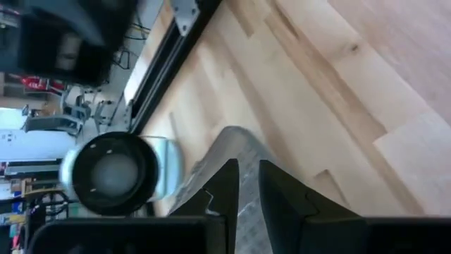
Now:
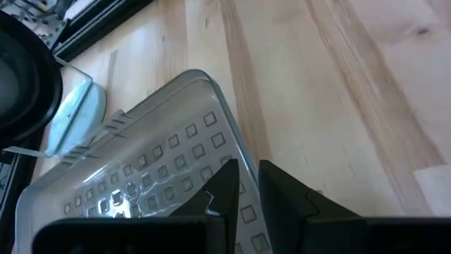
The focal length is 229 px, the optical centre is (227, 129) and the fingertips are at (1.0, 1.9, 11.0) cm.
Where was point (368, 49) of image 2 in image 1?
[327, 69]
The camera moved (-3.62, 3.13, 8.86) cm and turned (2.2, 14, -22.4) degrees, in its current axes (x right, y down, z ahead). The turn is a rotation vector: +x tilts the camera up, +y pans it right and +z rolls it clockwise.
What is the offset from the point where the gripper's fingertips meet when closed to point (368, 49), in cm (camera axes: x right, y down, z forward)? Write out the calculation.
Same point in image 1: (327, 69)
Lens distortion: small
Corrected for the turn = (327, 69) rotated by (-2.2, -14, 22.4) degrees = (279, 111)
Shift in x = 279 − 368 = -89 px
Pixels from centre = 279 − 227 = 52 px
Depth = (focal length × move right − pixels from centre × move ahead) / shift = (229 × (-3.62) − 52 × 8.86) / (-89) = (-828.98 − 460.72) / (-89) = -1289.7 / (-89) = 14.5 cm
Right of the camera = (x − centre x) × depth / focal length = (368 − 227) × 14.5 / 229 = 8.9 cm
Down from the camera = (y − centre y) × depth / focal length = (49 − 129) × 14.5 / 229 = -5.1 cm
From the fingertips = (right, down, depth) − fingertips = (8.9, -5.1, 14.5) − (1.0, 1.9, 11.0) = (7.9, -7.0, 3.5) cm
Between the fingers? no
